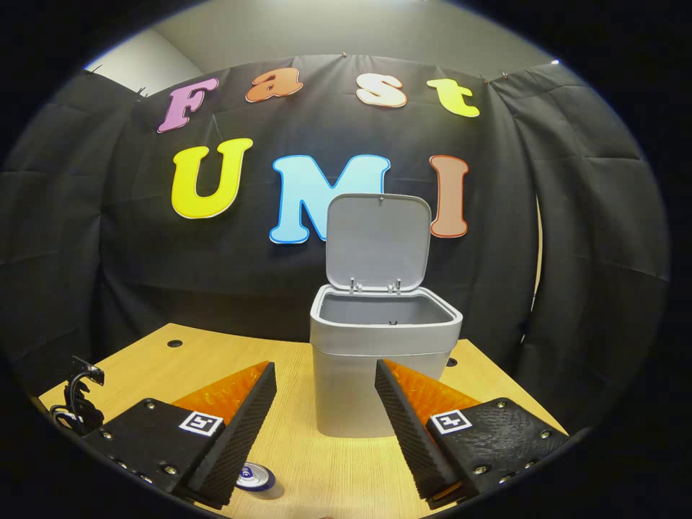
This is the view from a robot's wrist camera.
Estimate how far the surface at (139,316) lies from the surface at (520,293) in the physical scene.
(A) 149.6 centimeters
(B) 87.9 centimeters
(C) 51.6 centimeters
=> A
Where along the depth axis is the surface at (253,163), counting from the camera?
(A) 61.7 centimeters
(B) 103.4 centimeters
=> A
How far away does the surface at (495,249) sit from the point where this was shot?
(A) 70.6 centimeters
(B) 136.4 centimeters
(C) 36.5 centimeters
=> A
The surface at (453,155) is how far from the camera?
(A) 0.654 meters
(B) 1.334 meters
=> A
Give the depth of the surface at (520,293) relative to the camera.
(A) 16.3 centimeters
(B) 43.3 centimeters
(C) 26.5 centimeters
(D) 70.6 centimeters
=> D
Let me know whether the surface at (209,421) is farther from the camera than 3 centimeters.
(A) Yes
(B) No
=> A
